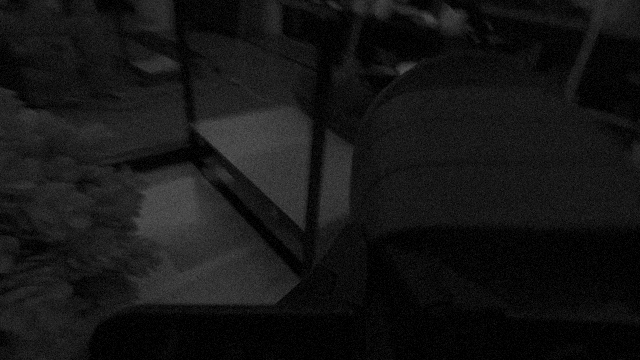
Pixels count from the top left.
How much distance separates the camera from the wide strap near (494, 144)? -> 109 millimeters
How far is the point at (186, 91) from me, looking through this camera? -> 344 millimeters
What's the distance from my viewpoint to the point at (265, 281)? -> 252 millimeters
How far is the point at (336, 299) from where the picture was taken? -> 60 millimeters
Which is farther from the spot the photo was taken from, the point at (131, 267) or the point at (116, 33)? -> The point at (116, 33)
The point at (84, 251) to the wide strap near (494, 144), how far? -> 145 millimeters
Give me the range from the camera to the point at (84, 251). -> 123 millimeters
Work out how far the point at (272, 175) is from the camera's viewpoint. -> 292 millimeters
